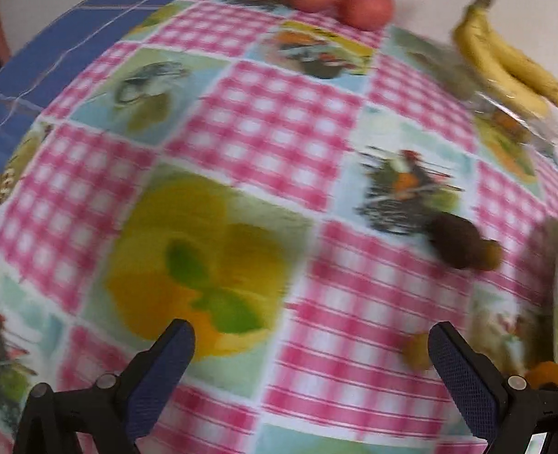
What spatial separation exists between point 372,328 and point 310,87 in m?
0.20

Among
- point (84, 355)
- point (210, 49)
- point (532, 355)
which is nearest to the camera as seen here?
point (84, 355)

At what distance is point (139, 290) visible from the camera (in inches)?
5.81

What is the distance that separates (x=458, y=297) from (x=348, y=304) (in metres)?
0.09

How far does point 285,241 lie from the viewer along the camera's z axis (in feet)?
0.56

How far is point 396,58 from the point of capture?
283mm

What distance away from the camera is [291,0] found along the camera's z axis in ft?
0.95

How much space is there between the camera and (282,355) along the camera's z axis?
0.471ft

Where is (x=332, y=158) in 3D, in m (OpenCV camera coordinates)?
(0.039, -0.051, 0.200)

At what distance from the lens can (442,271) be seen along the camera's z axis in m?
0.17

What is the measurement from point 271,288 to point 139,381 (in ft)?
0.33

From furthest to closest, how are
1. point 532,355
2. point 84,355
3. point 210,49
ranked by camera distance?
1. point 210,49
2. point 532,355
3. point 84,355

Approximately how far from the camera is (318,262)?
0.17 metres

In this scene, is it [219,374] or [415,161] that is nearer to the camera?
[219,374]

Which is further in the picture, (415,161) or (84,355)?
(415,161)

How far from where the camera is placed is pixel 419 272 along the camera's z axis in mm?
173

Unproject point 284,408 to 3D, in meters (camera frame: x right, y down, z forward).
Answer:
(0.000, 0.099, 0.131)

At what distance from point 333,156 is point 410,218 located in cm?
7.3

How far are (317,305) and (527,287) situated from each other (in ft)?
0.67

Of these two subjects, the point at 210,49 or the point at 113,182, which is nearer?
the point at 113,182

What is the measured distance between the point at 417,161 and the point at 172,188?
19.0cm

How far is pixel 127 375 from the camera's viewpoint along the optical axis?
67 millimetres

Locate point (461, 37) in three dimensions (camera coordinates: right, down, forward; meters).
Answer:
(0.197, -0.220, 0.213)
